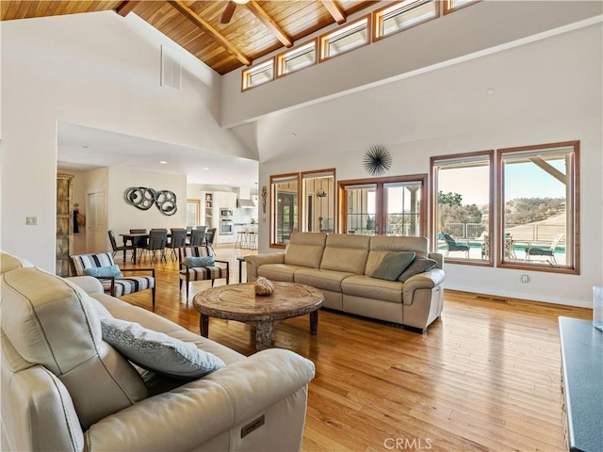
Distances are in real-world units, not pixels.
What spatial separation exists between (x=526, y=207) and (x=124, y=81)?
6.85m

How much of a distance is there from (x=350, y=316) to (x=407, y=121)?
137 inches

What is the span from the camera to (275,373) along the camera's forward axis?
1212 mm

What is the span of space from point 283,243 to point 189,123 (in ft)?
11.4

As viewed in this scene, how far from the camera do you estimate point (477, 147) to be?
5074 mm

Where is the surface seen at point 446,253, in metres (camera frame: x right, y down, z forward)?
(2.58, 0.50, 5.53)

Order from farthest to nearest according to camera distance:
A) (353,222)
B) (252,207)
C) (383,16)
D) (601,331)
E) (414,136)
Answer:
(252,207) > (353,222) > (414,136) > (383,16) > (601,331)

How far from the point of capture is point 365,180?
20.9ft

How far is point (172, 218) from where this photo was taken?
995 cm

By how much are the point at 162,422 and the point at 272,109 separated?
547 centimetres

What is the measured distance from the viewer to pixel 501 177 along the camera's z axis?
492 centimetres

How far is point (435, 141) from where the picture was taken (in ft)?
17.9

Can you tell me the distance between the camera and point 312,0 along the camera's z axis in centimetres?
450

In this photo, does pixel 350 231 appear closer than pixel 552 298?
No

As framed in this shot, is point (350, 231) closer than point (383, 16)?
No

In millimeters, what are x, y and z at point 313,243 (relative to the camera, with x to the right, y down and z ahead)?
(186, 275, 4887)

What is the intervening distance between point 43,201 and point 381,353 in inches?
194

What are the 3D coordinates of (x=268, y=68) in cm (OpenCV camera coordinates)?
(-64, -302, 592)

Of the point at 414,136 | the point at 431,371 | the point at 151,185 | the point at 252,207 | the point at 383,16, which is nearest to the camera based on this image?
the point at 431,371

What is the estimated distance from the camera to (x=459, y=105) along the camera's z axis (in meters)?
4.68

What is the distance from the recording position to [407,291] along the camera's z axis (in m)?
3.28

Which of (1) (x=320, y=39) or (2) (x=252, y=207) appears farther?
(2) (x=252, y=207)

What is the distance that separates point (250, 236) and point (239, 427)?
41.3 feet
